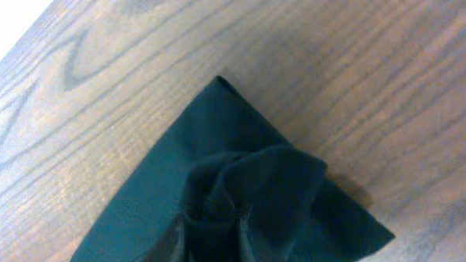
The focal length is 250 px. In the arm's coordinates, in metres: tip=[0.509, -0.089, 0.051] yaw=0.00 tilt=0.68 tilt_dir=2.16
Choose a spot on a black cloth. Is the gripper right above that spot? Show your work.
Black cloth: pixel (289, 227)
Where the gripper would land: (212, 232)
Offset right in the image ≈ 0.022 m
Offset up in the image ≈ -0.005 m
Image right, in the arm's axes = (cos(yaw), sin(yaw)) = (cos(0.00), sin(0.00)) = (1.000, 0.000)
Image up, in the arm's axes = (-sin(yaw), cos(yaw)) = (0.000, 1.000)
Move = offset right * image right + offset up * image up = 0.022 * (1.000, 0.000) + (-0.005) * (0.000, 1.000) = (0.022, -0.005) m
New position = tip + move = (0.509, -0.089) + (0.022, -0.005) = (0.531, -0.094) m
Distance to move = sqrt(0.022^2 + (-0.005)^2) = 0.023 m
Lined up (within 0.02 m)? 0.023 >= 0.02, so no
